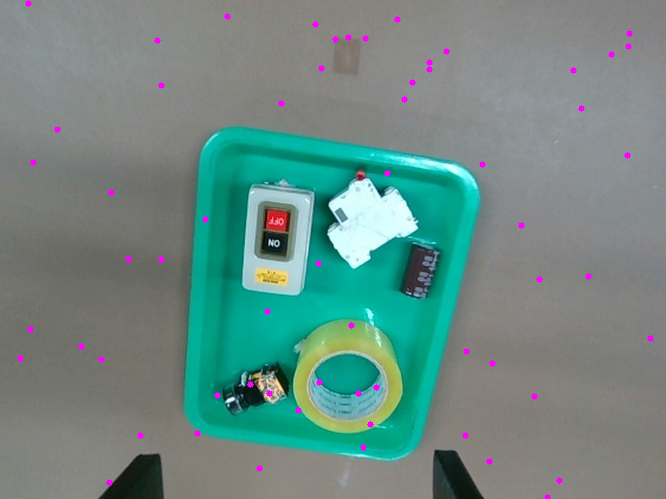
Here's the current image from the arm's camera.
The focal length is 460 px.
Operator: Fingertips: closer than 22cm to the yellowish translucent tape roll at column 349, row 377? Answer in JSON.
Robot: {"value": false}
